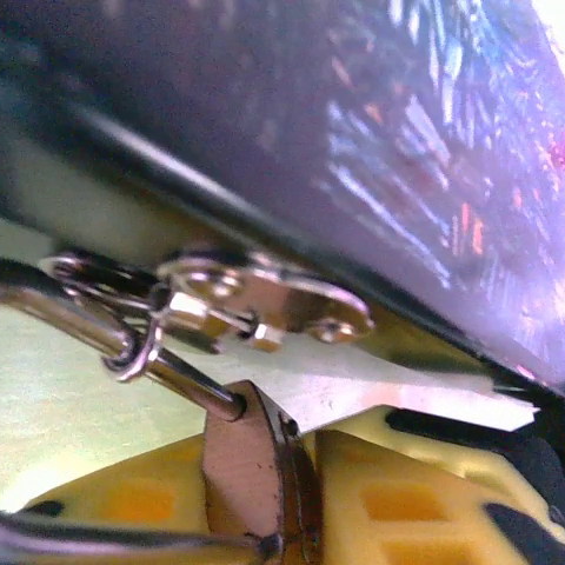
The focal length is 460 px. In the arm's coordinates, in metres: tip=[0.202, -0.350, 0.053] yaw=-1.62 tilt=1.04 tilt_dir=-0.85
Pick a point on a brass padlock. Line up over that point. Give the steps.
Brass padlock: at (246, 465)
Going straight down, the gripper lands at: (153, 407)
Offset right in the picture ≈ -0.018 m, ignoring height (the point only appears right of the landing spot because of the viewpoint)
Offset up in the picture ≈ -0.002 m
Picture right, in the arm's axes = (cos(yaw), sin(yaw)) = (cos(-1.62), sin(-1.62)) = (-0.049, -0.999)
Picture up, in the arm's axes = (-sin(yaw), cos(yaw)) = (0.999, -0.049)
Move = offset right × picture right + offset up × picture up = -0.018 × (-0.049, -0.999) + (-0.002) × (0.999, -0.049) = (-0.001, 0.018) m
Goal = tip + move = (0.202, -0.350) + (-0.001, 0.018) = (0.201, -0.332) m
Length of the move = √((-0.001)² + 0.018²) = 0.018 m
Lined up already (within 0.02 m)? 0.018 < 0.02, so yes
